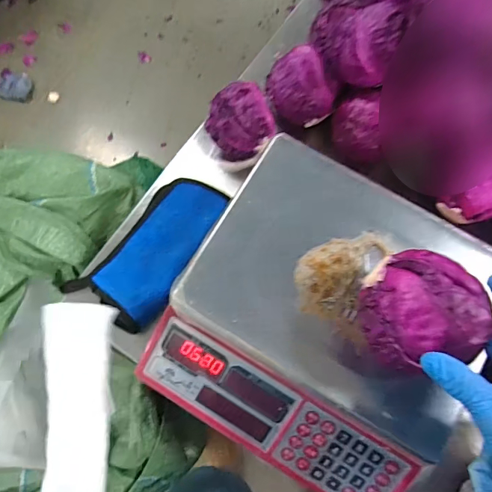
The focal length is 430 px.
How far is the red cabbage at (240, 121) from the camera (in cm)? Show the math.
Opposite edges: (220, 90), (257, 152)
Physical size ≈ 9.2 cm
Apparent size = √((257 - 220)² + (152 - 90)²) = 72 px
Depth = focal length · physical size / apparent size = 430 · 9.2 / 72 = 54.9 cm
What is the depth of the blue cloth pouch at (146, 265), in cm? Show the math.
Opposite edges: (105, 304), (220, 191)
Physical size ≈ 20.0 cm
Apparent size = √((220 - 105)² + (304 - 191)²) = 161 px
Depth = focal length · physical size / apparent size = 430 · 20.0 / 161 = 53.4 cm
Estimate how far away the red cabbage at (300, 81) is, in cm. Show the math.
Opposite edges: (284, 54), (318, 123)
Physical size ≈ 9.7 cm
Apparent size = √((318 - 284)² + (123 - 54)²) = 77 px
Depth = focal length · physical size / apparent size = 430 · 9.7 / 77 = 54.2 cm
